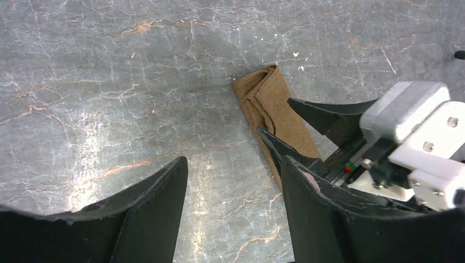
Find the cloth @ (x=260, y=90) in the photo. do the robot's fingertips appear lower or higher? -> lower
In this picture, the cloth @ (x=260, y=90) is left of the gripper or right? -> right
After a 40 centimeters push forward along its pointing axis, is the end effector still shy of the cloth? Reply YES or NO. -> NO
